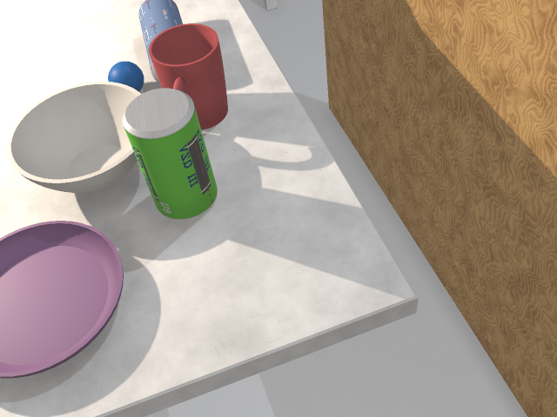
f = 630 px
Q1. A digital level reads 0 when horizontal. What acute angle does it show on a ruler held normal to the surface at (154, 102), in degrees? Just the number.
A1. 90

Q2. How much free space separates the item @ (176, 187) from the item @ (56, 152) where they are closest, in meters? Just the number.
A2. 0.005

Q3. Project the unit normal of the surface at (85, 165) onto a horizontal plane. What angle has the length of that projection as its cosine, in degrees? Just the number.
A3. 90

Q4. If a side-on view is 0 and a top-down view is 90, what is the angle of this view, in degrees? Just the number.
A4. 50

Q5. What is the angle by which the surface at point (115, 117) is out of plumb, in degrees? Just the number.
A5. 37

